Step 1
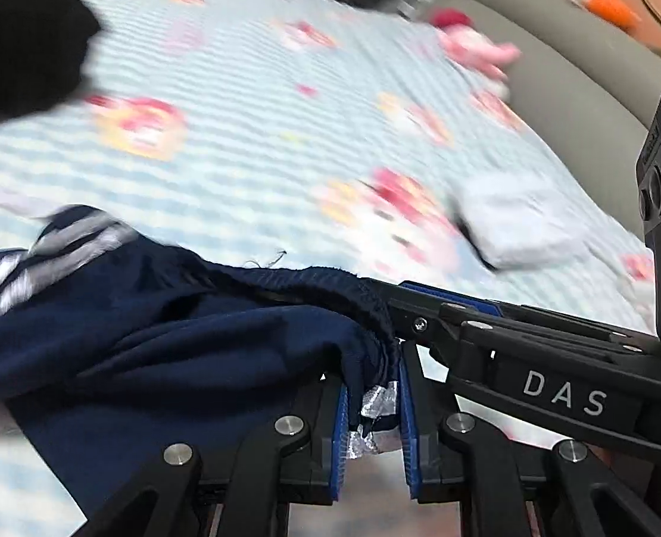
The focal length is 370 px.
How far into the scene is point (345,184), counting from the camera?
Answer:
About 0.429 m.
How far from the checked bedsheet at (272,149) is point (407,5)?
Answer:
It's about 1.365 m.
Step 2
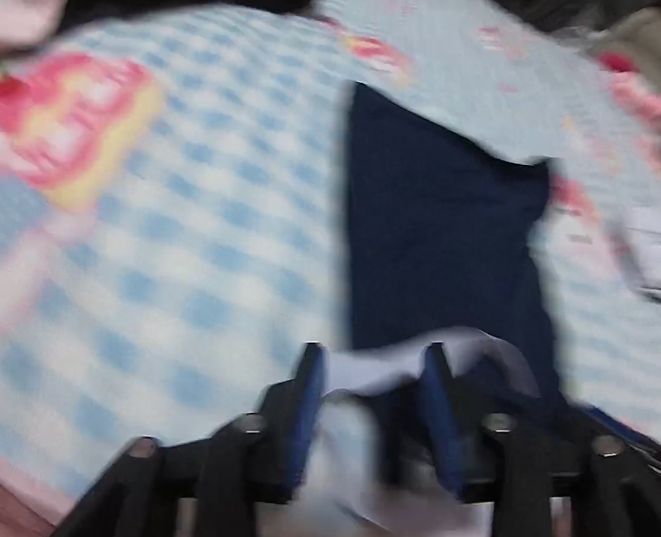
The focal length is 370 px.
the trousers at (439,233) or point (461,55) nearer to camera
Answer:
It's the trousers at (439,233).
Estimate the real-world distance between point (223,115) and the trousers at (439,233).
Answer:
roughly 0.149 m
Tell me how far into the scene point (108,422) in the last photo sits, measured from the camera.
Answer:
The camera is 0.100 m from point (108,422) in the last photo.
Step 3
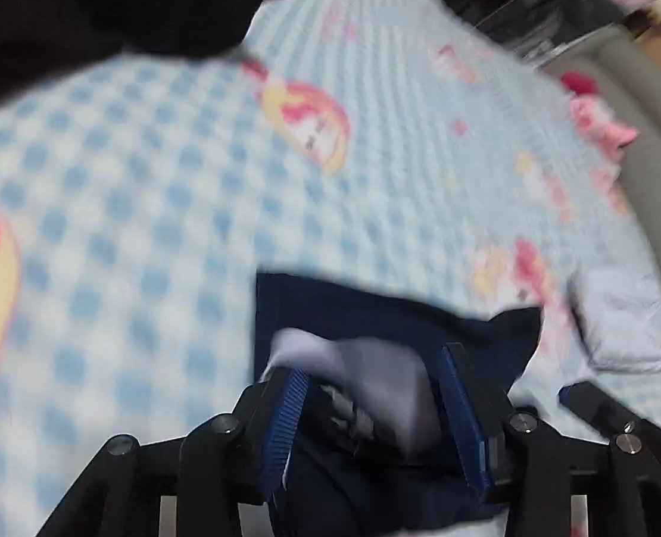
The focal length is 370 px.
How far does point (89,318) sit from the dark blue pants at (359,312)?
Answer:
Somewhere around 0.144 m.
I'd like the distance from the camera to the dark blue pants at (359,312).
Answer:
I'd say 0.211 m.
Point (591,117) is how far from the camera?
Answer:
Approximately 0.733 m.
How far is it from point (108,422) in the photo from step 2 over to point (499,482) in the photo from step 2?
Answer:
Close to 0.117 m.
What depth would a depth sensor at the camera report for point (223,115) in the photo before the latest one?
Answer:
Approximately 0.196 m.
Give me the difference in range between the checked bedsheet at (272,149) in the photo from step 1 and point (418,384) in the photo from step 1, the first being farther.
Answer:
Looks like 0.314 m.
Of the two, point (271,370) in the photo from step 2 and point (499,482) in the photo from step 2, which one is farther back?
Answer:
Farther: point (271,370) in the photo from step 2
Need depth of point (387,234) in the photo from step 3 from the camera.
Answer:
Roughly 0.279 m from the viewpoint.
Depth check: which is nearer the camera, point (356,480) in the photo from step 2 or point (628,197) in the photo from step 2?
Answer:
It looks like point (356,480) in the photo from step 2 is nearer.
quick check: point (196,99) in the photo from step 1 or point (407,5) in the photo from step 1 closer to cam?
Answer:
Point (196,99) in the photo from step 1, I think.
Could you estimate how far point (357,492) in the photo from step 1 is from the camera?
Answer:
Roughly 0.207 m from the viewpoint.
